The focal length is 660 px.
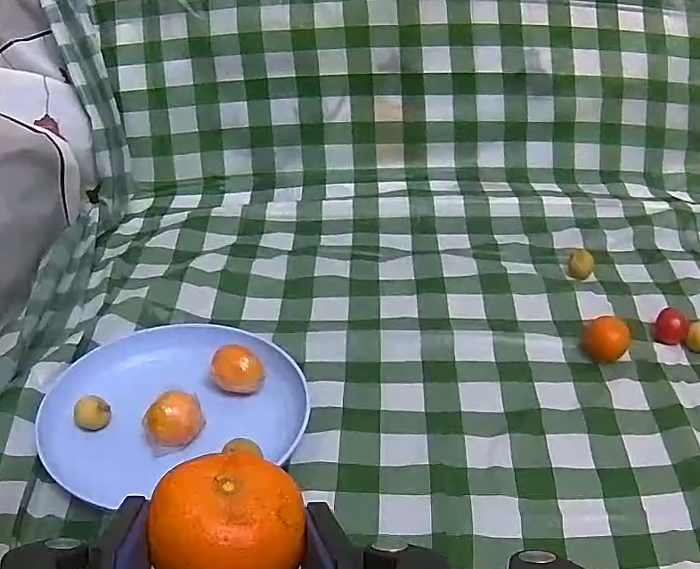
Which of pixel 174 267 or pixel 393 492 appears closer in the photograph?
pixel 393 492

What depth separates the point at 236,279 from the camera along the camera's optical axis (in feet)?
2.045

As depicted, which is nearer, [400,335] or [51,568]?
[51,568]

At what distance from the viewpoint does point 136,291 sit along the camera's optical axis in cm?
58.6

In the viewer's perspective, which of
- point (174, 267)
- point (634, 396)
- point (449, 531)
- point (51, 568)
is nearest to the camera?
point (51, 568)

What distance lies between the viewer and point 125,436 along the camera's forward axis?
45.5cm

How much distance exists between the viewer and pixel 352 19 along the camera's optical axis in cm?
72.3

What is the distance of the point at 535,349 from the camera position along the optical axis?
0.539 metres

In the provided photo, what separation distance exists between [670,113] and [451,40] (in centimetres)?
28.8

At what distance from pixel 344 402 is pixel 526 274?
242 millimetres

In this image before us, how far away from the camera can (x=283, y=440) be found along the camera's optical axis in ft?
1.471

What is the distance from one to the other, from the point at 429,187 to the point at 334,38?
20.3 centimetres

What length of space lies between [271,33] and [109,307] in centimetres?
37.8

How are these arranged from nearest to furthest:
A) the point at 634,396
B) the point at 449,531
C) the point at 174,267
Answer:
the point at 449,531, the point at 634,396, the point at 174,267

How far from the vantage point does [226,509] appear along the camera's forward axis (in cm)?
10.9

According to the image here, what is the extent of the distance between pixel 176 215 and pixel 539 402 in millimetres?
449

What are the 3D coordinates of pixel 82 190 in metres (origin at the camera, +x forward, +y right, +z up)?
(0.712, -0.303, 0.114)

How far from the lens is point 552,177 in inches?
30.70

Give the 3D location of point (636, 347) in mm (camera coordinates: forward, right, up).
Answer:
(537, 251, -48)

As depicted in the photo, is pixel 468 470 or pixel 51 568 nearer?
pixel 51 568

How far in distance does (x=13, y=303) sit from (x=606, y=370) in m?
0.531

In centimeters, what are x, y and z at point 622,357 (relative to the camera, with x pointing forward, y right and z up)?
(52.8, 23.4, -5.6)

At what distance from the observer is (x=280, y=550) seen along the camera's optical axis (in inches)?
4.30
